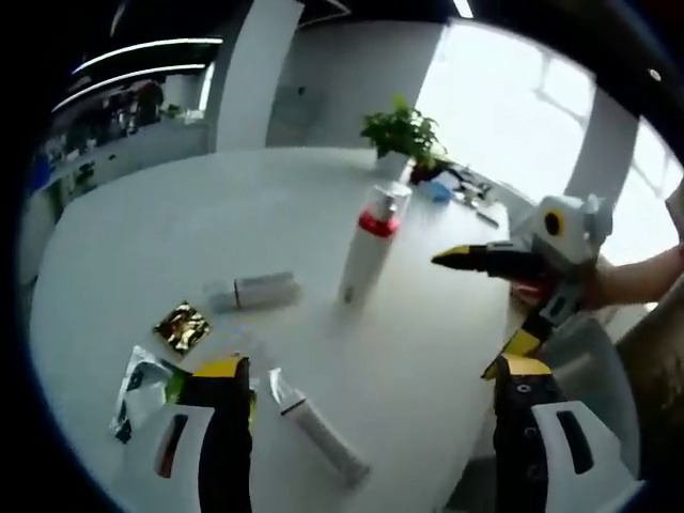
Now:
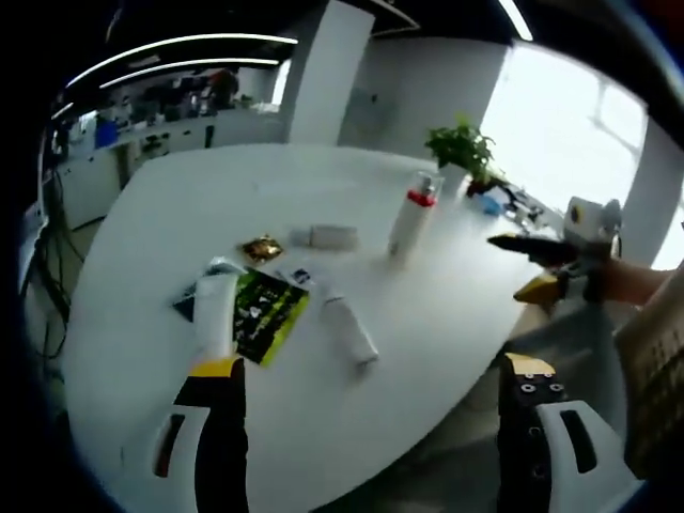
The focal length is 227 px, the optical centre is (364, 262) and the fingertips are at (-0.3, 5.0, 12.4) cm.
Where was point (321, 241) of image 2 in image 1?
[251, 299]
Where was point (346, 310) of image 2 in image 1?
[313, 419]
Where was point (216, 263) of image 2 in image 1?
[137, 363]
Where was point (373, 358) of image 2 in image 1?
[364, 472]
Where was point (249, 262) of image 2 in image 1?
[171, 354]
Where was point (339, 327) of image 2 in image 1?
[310, 440]
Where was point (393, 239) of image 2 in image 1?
[347, 283]
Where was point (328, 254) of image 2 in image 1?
[264, 316]
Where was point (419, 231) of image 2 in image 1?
[379, 269]
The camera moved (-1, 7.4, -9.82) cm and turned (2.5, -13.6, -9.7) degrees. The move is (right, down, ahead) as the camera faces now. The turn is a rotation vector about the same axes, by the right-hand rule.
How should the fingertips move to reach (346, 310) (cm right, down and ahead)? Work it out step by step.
Same point in image 1: (313, 419)
Lens distortion: too large to triangulate
Depth: about 24.7 cm
Right of the camera = (x - centre x) * depth / focal length = (346 - 364) * 24.7 / 227 = -2.0 cm
Down from the camera = (y - centre y) * depth / focal length = (310 - 262) * 24.7 / 227 = 5.2 cm
From the fingertips = (right, down, depth) - fingertips = (-2.0, 5.2, 24.7) - (-0.3, 5.0, 12.4) = (-1.7, 0.2, 12.3) cm
Would the fingertips close on that exact spot? no
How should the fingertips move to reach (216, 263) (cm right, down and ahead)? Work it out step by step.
Same point in image 1: (137, 363)
Lens distortion: too large to triangulate
Depth: about 28.0 cm
Right of the camera: about -21.5 cm
Down from the camera: about 0.1 cm
From the fingertips = (right, down, depth) - fingertips = (-21.5, 0.1, 28.0) - (-0.3, 5.0, 12.4) = (-21.2, -4.9, 15.6) cm
Would the fingertips close on that exact spot? no
